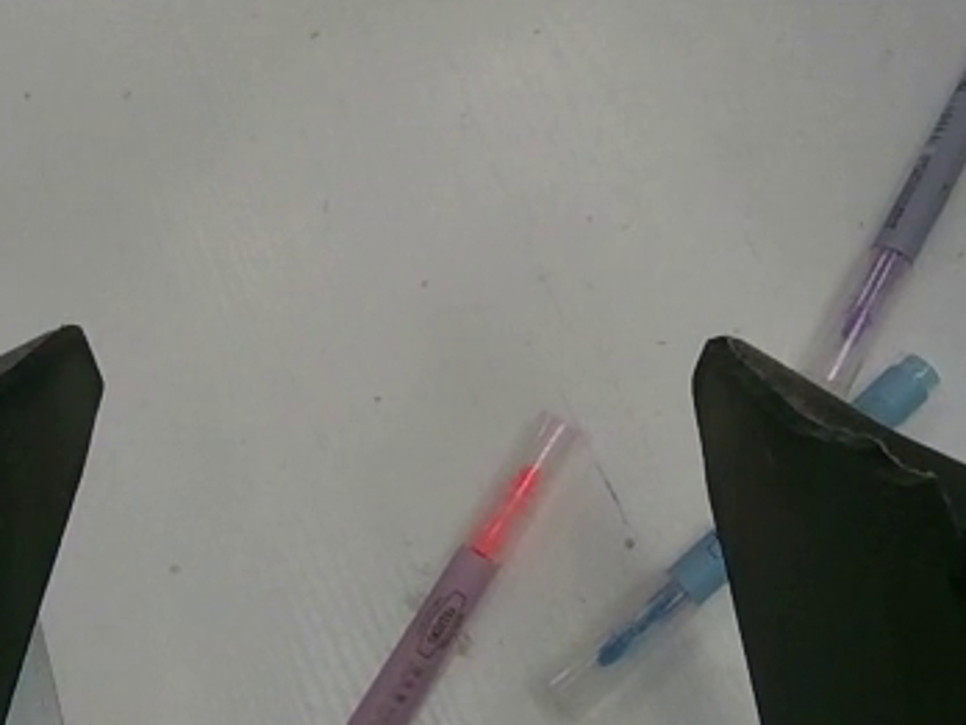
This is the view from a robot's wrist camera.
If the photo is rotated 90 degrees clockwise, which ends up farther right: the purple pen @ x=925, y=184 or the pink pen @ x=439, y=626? the purple pen
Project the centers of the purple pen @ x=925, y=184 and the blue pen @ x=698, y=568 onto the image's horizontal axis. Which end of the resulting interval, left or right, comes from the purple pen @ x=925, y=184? right
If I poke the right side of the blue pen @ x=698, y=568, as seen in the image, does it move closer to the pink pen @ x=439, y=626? yes
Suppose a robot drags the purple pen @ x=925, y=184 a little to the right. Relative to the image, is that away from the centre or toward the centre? away from the centre
